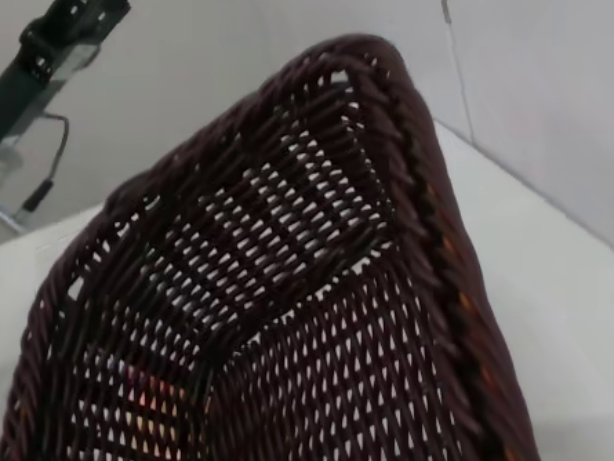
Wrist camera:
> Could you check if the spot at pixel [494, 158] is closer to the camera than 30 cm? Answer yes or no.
No.
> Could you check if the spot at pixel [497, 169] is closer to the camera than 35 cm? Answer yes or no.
No.
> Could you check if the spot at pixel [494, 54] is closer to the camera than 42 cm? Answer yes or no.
No.
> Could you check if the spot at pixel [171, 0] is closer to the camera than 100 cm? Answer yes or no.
No.
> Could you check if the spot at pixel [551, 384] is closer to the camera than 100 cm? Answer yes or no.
Yes.
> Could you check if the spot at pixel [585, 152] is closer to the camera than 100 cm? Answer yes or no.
Yes.
